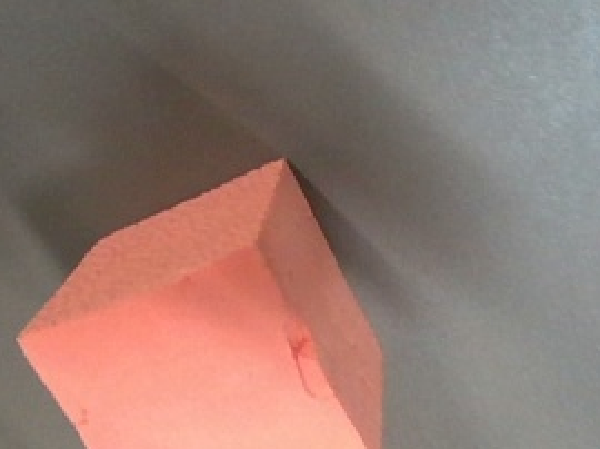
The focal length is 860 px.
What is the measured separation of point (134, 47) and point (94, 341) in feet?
0.279

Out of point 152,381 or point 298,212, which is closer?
point 152,381

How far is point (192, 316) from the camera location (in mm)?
171

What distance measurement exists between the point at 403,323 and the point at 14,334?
11.5 centimetres

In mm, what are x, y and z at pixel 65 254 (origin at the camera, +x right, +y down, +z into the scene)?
(-67, 8, 246)

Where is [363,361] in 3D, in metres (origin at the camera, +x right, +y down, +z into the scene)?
(0.015, 0.033, 0.213)

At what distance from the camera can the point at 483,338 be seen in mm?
240

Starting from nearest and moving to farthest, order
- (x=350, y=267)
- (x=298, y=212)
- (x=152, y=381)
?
(x=152, y=381) < (x=298, y=212) < (x=350, y=267)

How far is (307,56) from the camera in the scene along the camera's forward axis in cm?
21.9

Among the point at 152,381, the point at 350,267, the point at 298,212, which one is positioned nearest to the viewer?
the point at 152,381

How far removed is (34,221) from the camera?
0.243m

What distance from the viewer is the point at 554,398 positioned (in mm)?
243

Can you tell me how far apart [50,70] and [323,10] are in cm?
7.5

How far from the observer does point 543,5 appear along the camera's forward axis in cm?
20.8

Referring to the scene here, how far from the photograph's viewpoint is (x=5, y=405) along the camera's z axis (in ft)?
0.871

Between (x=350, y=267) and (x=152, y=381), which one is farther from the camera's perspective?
(x=350, y=267)

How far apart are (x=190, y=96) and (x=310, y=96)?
0.032m

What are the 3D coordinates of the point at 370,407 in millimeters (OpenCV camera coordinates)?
(16, 42, 199)

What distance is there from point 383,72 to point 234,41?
1.54 inches

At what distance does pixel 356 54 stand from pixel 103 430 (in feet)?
0.357

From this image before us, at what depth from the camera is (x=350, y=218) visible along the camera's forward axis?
233 mm

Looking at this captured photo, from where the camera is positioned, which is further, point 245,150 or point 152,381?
point 245,150

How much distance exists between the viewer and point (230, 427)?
0.584 ft
